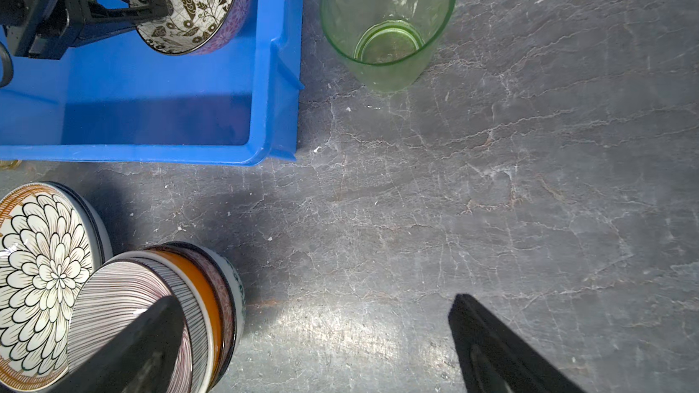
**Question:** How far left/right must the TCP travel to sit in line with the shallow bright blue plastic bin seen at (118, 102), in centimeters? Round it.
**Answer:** Roughly 24 centimeters to the left.

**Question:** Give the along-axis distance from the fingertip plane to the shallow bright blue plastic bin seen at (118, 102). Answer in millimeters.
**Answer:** 281 millimeters from the fingertips.

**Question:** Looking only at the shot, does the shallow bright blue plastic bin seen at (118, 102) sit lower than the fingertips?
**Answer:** No.

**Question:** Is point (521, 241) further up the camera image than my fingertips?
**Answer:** Yes.

